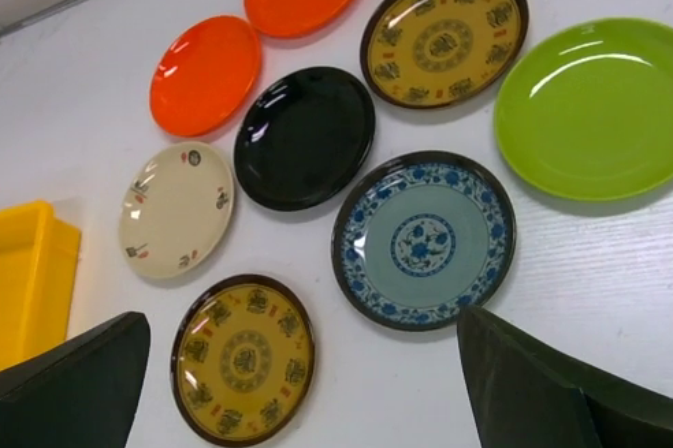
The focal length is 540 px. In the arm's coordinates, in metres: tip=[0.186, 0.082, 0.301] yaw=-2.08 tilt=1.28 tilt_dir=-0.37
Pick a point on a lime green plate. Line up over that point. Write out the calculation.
Lime green plate: at (609, 109)
Spot straight below the gripper: (491, 405)
Gap right in the image: about 0.116 m
Gap up in the image: about 0.208 m
Image right, in the arm's axes = (cos(yaw), sin(yaw)) = (cos(-2.08), sin(-2.08)) = (-0.487, -0.873)
Image up, in the arm's axes = (-sin(yaw), cos(yaw)) = (0.873, -0.487)
Move = gap right * image right + gap up * image up = 0.116 * (-0.487, -0.873) + 0.208 * (0.873, -0.487) = (0.125, -0.203) m
New position = tip + move = (0.186, 0.082) + (0.125, -0.203) = (0.311, -0.121) m
Length of the move = sqrt(0.125^2 + (-0.203)^2) = 0.238 m
Lined up before moving (within 0.02 m)? 0.238 >= 0.02, so no
